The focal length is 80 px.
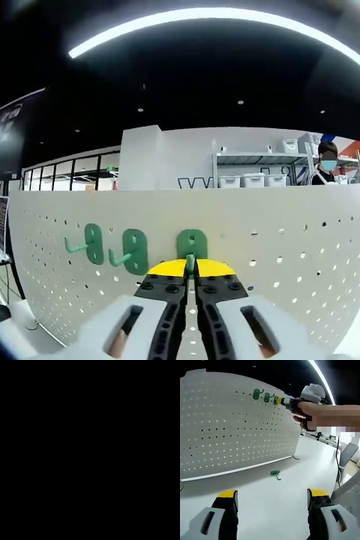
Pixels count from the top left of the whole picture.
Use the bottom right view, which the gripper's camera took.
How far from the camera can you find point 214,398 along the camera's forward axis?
172 millimetres

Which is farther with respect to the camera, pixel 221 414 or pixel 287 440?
pixel 287 440

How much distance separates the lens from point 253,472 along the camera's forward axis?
351 mm

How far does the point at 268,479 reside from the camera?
32.0 centimetres

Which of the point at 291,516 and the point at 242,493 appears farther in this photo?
the point at 242,493

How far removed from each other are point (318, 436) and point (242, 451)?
7.554ft

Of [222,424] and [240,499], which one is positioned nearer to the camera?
[240,499]

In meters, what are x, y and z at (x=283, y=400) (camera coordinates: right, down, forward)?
(0.048, -0.187, 0.265)

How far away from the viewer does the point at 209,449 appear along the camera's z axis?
8.82 inches

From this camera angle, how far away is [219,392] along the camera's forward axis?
0.17 metres

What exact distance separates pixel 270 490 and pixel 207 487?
228mm

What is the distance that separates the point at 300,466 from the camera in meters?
0.47

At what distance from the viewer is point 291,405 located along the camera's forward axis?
9.62 inches

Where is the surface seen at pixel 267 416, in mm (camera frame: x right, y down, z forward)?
(-10, -142, 328)

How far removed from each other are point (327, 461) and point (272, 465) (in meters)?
0.53

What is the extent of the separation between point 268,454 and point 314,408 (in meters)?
0.31

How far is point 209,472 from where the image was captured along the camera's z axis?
243 mm
